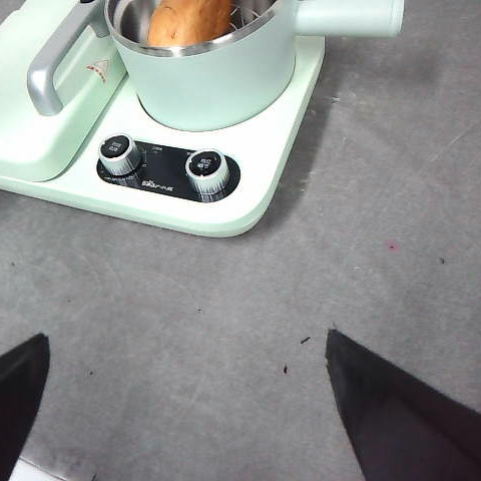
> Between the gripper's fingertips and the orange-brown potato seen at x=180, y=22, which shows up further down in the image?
In the image, the gripper's fingertips appear further down.
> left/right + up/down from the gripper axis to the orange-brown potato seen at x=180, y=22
Shift 0.005 m left and 0.102 m up.
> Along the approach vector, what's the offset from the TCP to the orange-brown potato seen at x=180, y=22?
Still 0.292 m.
